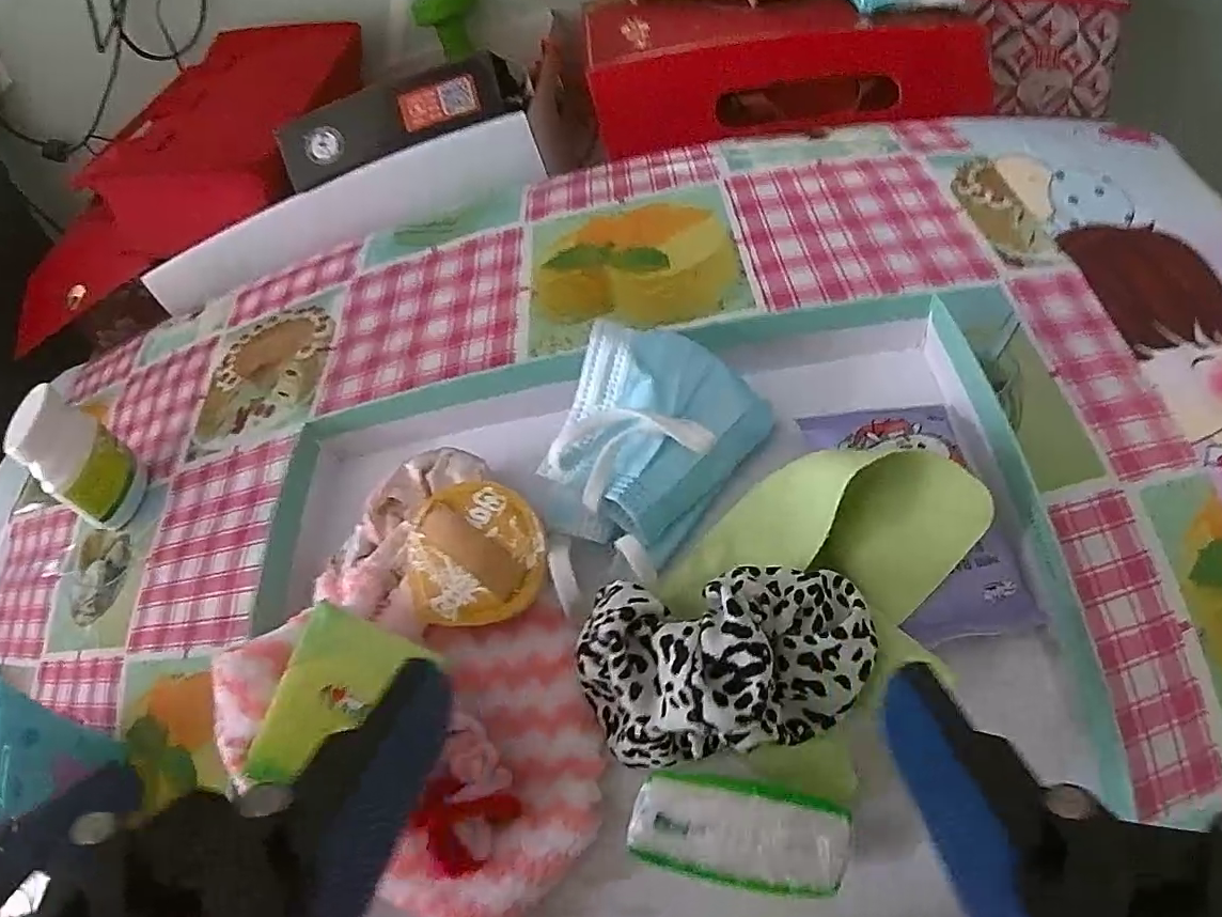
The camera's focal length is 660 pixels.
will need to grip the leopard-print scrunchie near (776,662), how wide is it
4.6 cm
